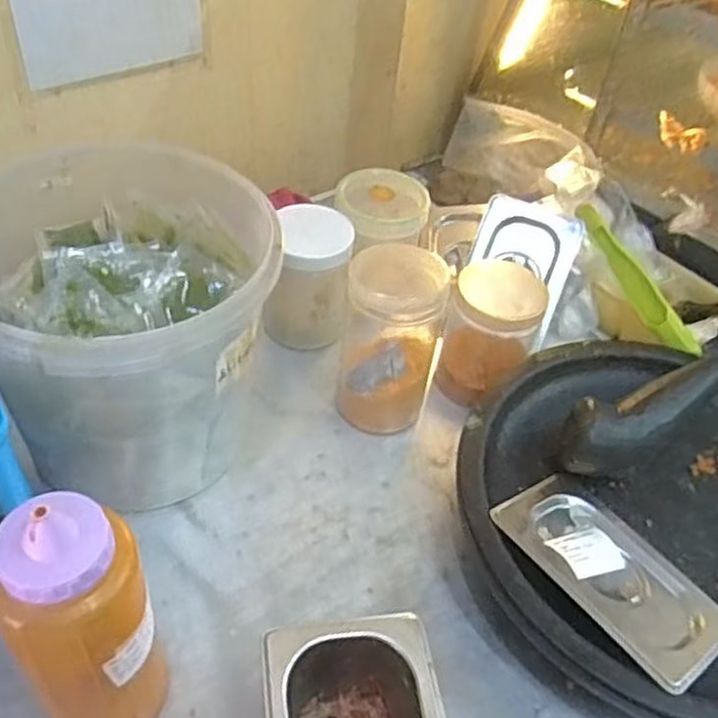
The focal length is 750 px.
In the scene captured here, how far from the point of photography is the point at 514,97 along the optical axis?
99.1 cm

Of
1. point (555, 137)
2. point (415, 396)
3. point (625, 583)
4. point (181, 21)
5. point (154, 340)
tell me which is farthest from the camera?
point (555, 137)

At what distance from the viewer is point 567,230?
850 millimetres

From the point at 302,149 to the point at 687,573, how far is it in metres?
0.772

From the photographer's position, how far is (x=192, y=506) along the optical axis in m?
0.676

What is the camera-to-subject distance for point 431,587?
645 millimetres

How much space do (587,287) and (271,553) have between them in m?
0.464

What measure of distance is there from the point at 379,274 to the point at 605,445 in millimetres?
243

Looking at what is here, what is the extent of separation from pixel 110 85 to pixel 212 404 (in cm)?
45.8

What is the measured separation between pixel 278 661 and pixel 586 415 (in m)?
0.328

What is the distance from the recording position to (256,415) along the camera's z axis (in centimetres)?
75.1

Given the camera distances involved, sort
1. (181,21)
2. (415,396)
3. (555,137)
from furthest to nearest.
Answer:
(555,137) → (181,21) → (415,396)

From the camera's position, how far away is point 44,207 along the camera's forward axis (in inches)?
25.51

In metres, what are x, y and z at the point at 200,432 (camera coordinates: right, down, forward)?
(-0.131, 0.060, 0.620)

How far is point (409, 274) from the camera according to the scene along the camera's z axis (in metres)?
0.673

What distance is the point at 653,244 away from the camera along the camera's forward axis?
863 mm

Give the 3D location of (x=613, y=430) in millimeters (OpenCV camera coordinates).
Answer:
(218, 61, 650)

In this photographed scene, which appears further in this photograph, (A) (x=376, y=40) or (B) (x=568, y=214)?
(A) (x=376, y=40)

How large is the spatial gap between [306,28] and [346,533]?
665 mm

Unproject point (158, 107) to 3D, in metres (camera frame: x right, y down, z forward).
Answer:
(-0.242, -0.304, 0.900)

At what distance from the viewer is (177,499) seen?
0.668 metres

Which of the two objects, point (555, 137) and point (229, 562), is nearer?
point (229, 562)

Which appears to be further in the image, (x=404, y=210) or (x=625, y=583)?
(x=404, y=210)
